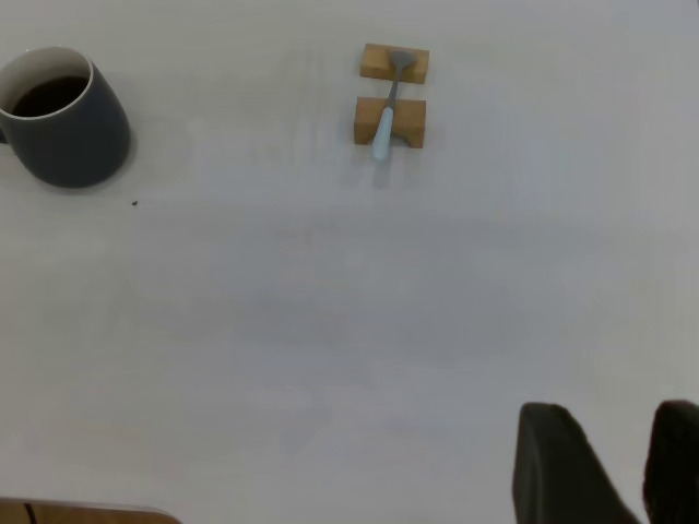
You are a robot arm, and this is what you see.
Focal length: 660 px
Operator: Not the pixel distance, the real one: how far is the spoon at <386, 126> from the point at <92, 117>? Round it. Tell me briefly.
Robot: Around 23 centimetres.
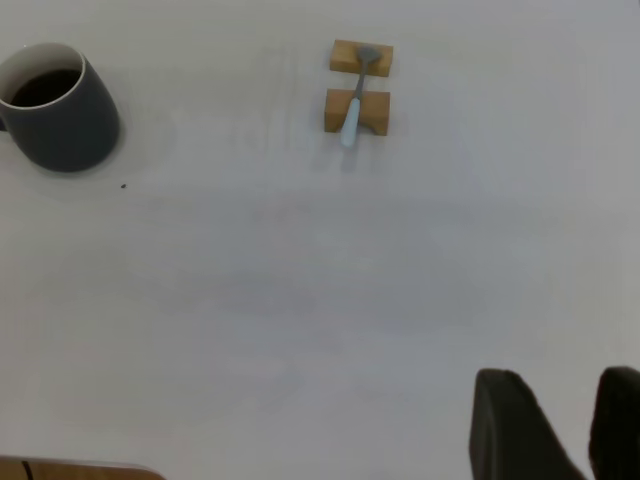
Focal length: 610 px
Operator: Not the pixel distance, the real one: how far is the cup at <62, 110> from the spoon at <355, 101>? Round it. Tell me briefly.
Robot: Around 26 centimetres.
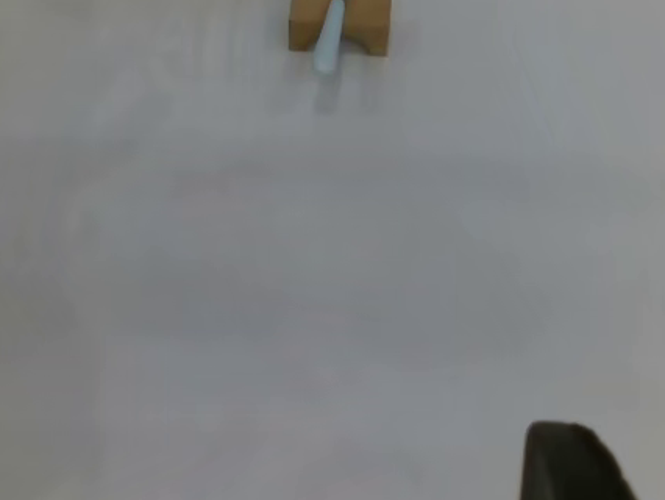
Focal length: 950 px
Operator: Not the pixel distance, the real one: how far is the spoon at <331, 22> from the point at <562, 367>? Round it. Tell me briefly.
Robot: Around 24 centimetres.
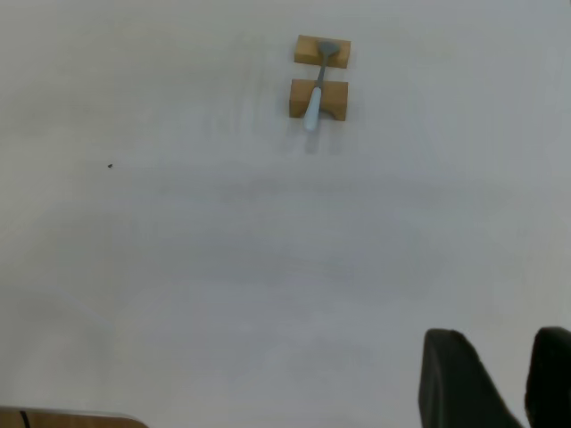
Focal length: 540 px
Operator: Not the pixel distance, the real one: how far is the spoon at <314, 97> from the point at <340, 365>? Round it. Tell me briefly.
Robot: Around 27 centimetres.
